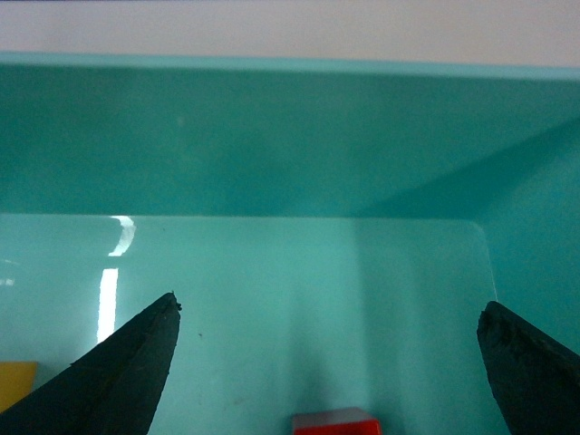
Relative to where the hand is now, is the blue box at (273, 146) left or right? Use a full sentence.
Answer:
For alignment with the blue box at (273, 146), the direction of travel is left.
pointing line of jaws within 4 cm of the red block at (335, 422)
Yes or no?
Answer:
No.
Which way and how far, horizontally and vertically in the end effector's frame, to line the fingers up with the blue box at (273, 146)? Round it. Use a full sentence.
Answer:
The sideways and vertical offset from the gripper's axis to the blue box at (273, 146) is 2 cm to the left and 3 cm up.
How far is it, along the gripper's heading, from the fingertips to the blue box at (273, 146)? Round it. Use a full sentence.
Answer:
The gripper's remaining advance to be level with the blue box at (273, 146) is 5 cm.
